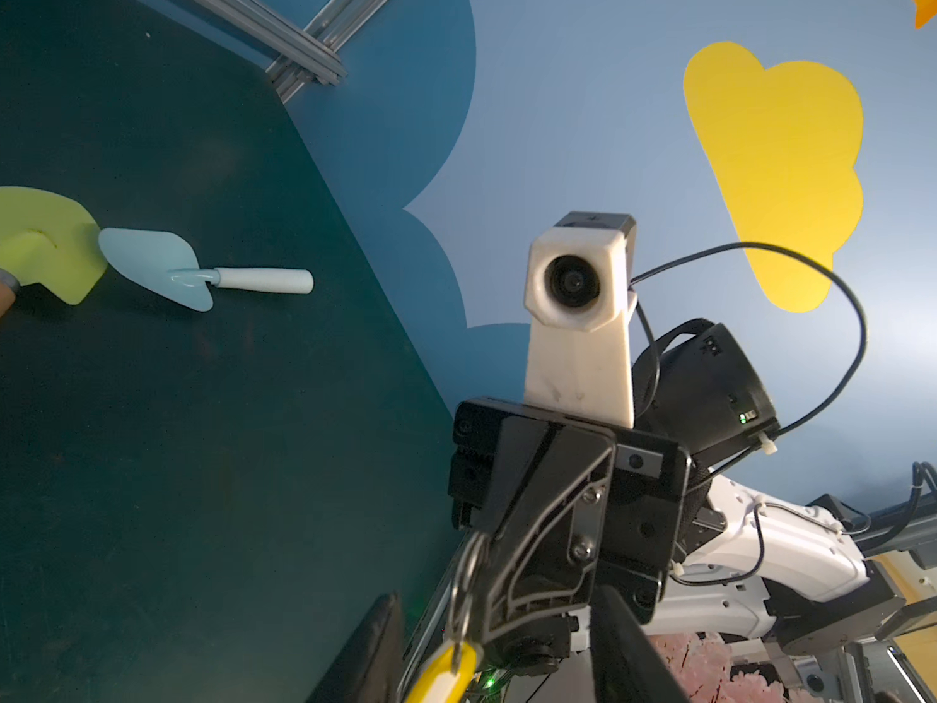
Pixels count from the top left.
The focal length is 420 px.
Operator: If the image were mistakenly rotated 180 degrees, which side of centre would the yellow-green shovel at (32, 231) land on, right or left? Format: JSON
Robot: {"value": "right"}
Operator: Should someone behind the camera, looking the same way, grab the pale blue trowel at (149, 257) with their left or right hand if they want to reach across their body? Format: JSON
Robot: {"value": "right"}
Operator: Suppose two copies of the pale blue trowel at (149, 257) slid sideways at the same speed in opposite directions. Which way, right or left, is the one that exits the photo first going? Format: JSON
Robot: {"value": "left"}
